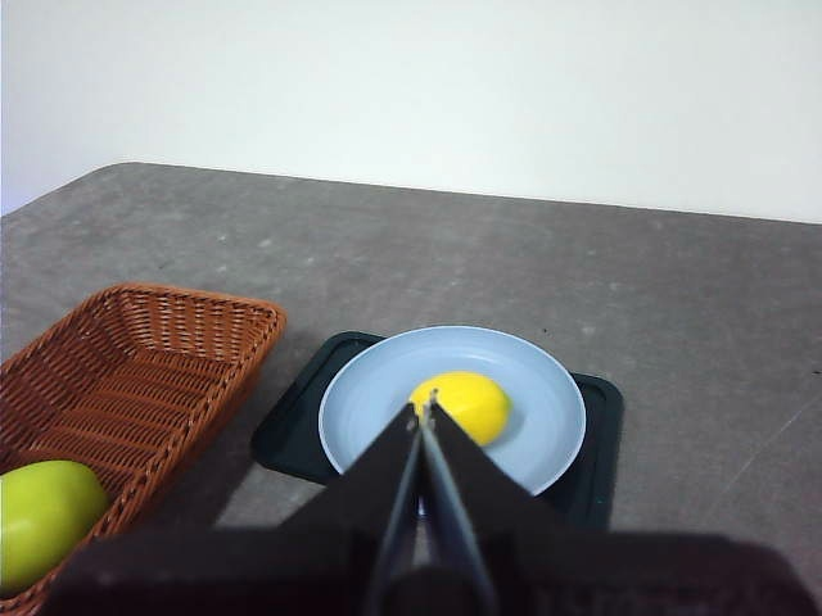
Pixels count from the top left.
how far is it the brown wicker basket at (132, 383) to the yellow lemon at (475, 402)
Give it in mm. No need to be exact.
302

